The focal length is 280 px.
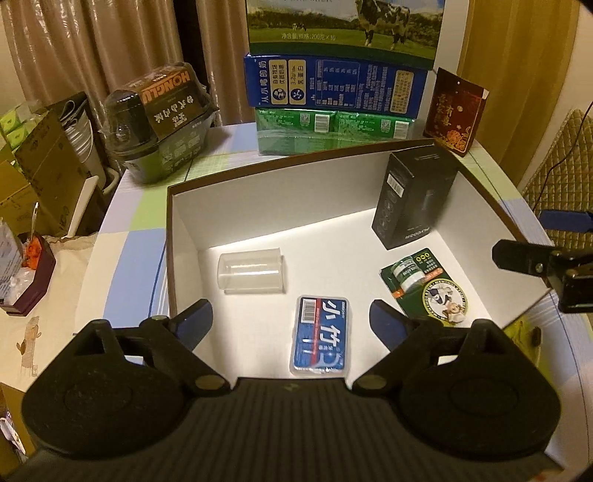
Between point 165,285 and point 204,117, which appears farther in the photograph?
point 204,117

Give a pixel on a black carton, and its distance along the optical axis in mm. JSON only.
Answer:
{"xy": [413, 200], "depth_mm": 286}

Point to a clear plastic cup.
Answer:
[252,271]

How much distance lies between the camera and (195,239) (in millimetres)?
335

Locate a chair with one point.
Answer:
[560, 167]

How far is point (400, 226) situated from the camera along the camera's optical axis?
31.8 cm

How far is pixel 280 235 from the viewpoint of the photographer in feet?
1.21

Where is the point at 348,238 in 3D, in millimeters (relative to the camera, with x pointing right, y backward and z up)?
(76, -367, -3)

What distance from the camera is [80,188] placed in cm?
95.6

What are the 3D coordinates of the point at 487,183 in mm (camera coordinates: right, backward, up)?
(388, -442, 105)

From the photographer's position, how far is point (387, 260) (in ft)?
1.13

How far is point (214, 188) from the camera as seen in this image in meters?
0.29

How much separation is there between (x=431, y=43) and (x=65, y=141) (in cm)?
131.1

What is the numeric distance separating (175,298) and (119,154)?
0.984ft

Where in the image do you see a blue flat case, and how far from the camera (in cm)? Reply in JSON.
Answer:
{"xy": [321, 337], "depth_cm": 25.5}

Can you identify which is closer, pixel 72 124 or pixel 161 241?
pixel 161 241

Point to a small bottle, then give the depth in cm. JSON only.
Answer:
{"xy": [407, 274], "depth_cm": 29.9}

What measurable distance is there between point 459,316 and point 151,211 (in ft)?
1.54

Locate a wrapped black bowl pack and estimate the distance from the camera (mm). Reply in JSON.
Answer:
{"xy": [159, 119], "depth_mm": 365}

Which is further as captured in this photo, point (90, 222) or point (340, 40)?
point (90, 222)

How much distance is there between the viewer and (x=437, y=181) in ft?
0.90

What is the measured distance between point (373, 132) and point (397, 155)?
163mm

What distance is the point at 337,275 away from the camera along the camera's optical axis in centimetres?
33.3
